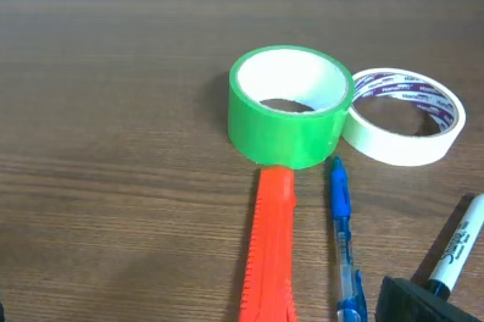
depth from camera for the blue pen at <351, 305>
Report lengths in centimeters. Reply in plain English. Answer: From the viewpoint of this photo, the blue pen at <351, 305> is 21.6 centimeters away.
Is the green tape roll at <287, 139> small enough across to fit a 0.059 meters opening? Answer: No
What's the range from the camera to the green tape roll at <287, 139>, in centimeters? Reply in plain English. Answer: The camera is separated from the green tape roll at <287, 139> by 27.2 centimeters.
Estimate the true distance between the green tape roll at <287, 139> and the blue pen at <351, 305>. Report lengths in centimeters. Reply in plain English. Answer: Taking depth into account, the green tape roll at <287, 139> and the blue pen at <351, 305> are 11.1 centimeters apart.
